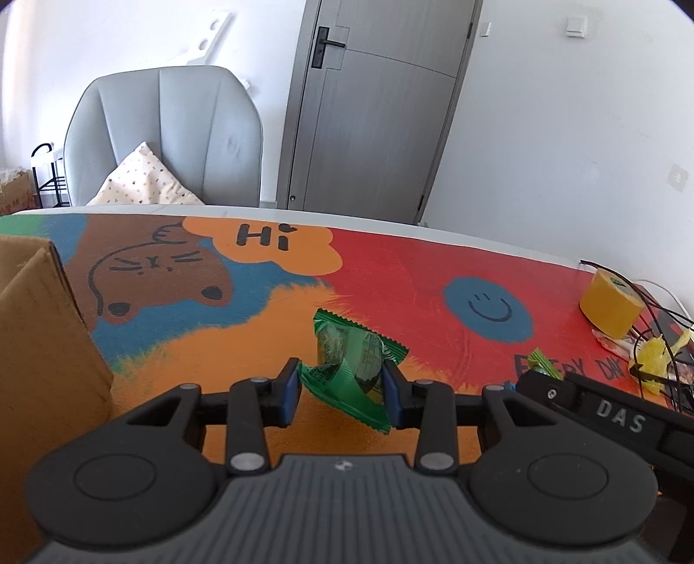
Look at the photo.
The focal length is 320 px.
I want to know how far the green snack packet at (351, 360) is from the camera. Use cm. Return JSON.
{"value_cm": 14.0}

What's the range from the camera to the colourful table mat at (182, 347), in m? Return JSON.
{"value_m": 0.181}

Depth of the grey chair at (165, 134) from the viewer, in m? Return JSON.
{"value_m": 0.604}

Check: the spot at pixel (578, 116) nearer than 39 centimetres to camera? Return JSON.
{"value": false}

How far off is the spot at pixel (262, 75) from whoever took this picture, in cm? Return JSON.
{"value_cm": 131.5}

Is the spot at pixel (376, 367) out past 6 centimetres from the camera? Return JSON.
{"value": true}

